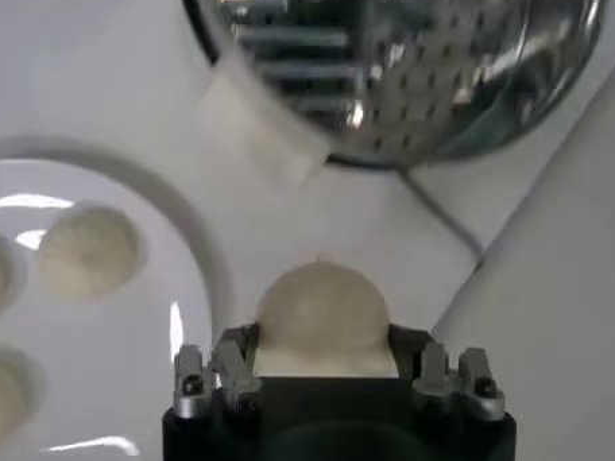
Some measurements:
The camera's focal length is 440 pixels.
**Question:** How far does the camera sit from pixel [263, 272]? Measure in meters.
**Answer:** 0.493 m.

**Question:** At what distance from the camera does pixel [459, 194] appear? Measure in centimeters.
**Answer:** 56.2 cm.

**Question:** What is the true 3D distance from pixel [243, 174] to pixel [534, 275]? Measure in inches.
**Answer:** 15.7 in.

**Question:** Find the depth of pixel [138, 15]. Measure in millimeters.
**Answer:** 429 mm.

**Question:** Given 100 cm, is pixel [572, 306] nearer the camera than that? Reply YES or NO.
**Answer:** YES.

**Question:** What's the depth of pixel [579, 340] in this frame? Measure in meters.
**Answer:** 0.620 m.

